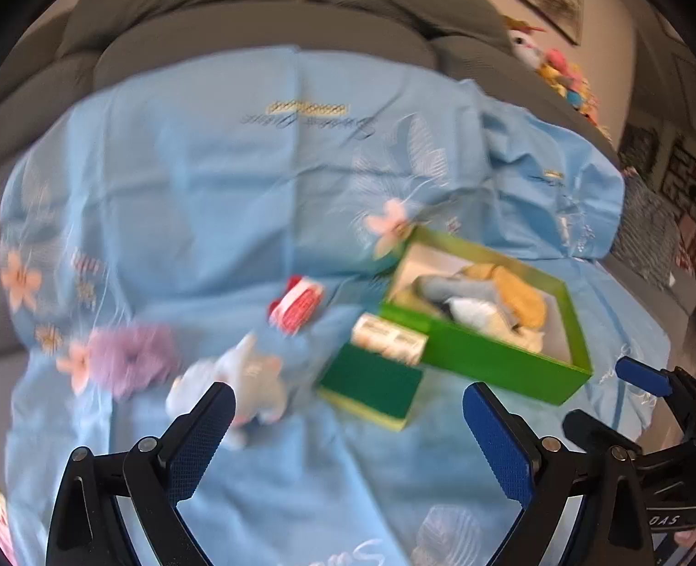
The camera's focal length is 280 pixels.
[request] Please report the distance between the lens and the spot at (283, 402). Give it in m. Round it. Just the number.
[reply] 0.24
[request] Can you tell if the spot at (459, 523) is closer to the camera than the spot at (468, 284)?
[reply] Yes.
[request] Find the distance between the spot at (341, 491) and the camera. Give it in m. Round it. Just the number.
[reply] 0.19
